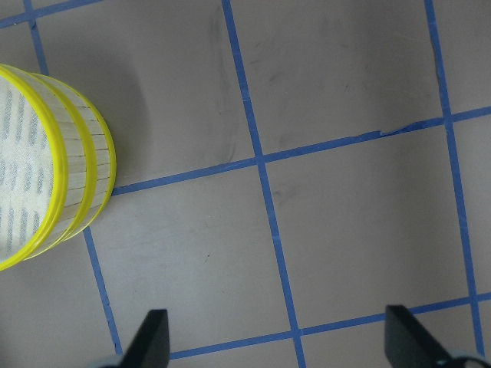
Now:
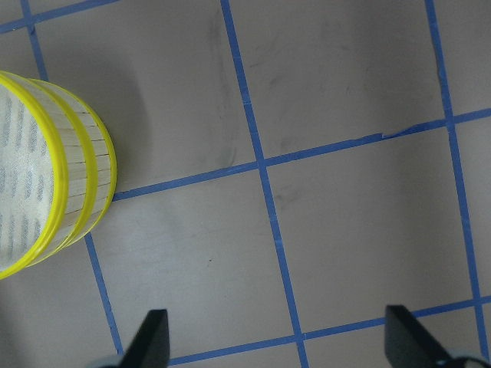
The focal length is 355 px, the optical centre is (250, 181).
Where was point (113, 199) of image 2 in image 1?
[113, 194]
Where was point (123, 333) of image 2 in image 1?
[120, 327]
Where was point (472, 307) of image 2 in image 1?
[469, 305]
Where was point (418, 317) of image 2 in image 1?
[416, 316]
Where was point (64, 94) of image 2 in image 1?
[64, 88]
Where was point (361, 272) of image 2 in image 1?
[358, 269]
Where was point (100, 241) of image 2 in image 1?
[99, 236]
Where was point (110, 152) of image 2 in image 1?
[109, 147]
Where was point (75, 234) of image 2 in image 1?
[74, 228]
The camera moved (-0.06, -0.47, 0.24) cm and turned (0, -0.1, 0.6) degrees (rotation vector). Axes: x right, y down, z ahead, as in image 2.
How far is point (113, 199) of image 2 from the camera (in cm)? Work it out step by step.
Match in image 1: (113, 194)
Lens distortion: small
With the camera's turn undone = (113, 194) rotated by (0, 0.1, -0.6) degrees = (114, 195)
Disparity in y = 195 − 199 = -4 px, too small to triangulate
Estimated depth ≈ 46.0 cm
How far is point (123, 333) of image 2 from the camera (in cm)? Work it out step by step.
Match in image 1: (120, 327)
Lens distortion: small
With the camera's turn undone = (120, 327) rotated by (0, 0.1, -0.6) degrees = (122, 328)
Disparity in y = 328 − 333 = -5 px, too small to triangulate
Estimated depth ≈ 48.4 cm
